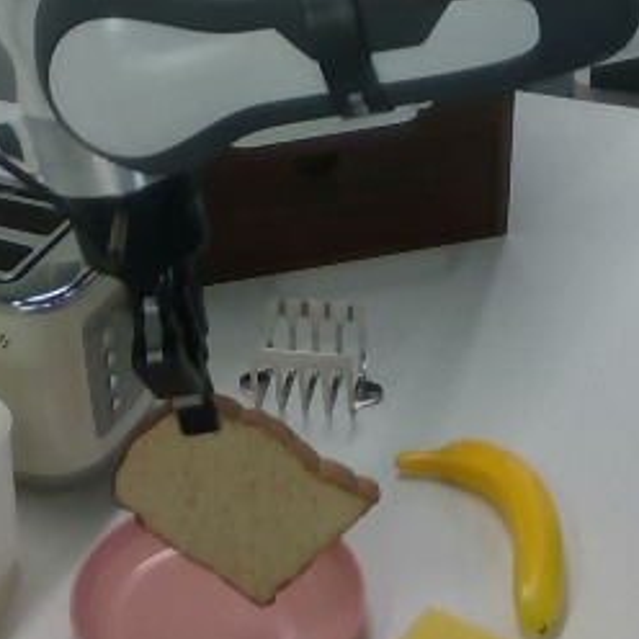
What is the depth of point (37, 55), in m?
0.69
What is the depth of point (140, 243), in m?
0.84
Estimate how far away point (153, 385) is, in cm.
86.9
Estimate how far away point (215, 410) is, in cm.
92.4
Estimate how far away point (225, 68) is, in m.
0.65
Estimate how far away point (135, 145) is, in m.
0.68
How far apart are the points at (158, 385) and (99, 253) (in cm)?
8.2
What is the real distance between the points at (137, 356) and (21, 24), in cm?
19.2
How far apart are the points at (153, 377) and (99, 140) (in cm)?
21.3
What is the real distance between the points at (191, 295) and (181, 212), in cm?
5.7
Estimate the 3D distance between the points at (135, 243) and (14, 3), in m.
0.15
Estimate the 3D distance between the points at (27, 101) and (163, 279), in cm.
12.6
